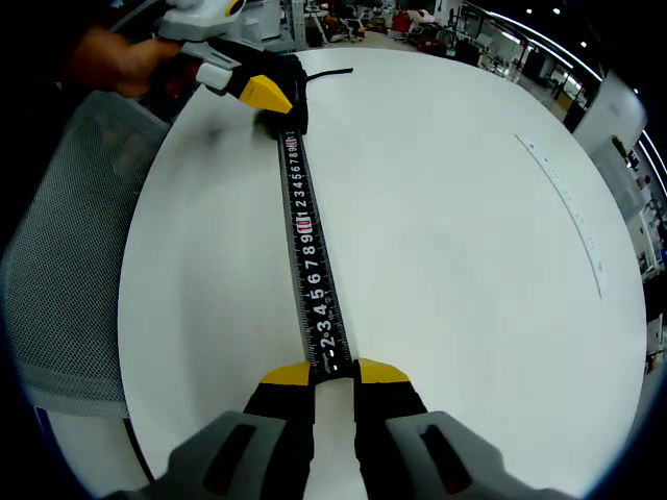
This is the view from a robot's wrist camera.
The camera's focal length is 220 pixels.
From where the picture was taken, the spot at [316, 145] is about 20 centimetres away.
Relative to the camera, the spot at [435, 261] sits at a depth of 15 centimetres.
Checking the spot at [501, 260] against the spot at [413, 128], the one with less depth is the spot at [501, 260].
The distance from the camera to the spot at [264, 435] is 5 centimetres.
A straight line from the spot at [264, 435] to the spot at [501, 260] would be 20 centimetres long.
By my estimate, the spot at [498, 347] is 12 centimetres from the camera.
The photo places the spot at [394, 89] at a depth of 26 centimetres.
